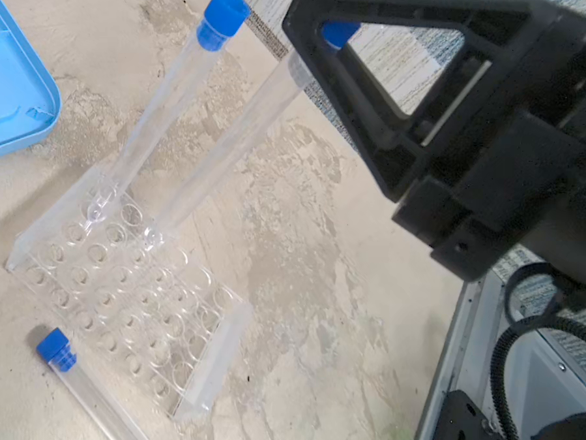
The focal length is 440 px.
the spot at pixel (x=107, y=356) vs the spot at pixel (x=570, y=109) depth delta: 97 millimetres
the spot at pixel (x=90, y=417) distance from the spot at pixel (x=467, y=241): 194 millimetres
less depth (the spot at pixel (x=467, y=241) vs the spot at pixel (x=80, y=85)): The spot at pixel (x=467, y=241)
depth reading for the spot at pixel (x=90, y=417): 216 millimetres
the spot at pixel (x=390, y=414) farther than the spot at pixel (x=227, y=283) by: 53 millimetres
